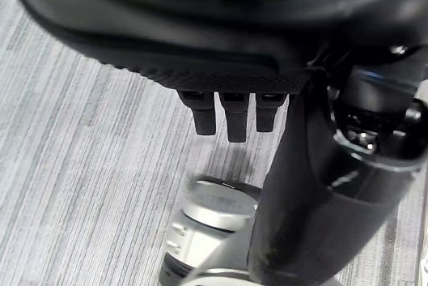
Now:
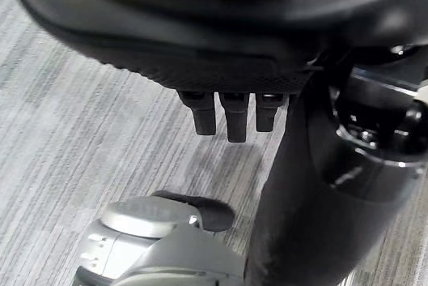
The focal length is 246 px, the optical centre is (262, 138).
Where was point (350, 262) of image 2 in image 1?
on the gripper
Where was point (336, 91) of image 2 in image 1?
on the gripper
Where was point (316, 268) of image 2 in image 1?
on the gripper
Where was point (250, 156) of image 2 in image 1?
hidden
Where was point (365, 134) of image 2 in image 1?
on the gripper
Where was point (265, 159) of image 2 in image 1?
hidden
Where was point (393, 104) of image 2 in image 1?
on the gripper
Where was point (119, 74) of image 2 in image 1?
hidden
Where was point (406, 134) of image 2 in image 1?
on the gripper
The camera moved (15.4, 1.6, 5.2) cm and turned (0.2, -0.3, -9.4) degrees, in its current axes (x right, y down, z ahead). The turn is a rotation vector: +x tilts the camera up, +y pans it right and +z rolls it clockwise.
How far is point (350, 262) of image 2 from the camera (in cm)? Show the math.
Same point in image 1: it moves with the camera, so can't triangulate
Depth by eye ≈ 7.8 cm
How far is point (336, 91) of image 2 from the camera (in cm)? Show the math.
Same point in image 1: it moves with the camera, so can't triangulate
Depth by eye ≈ 6.4 cm
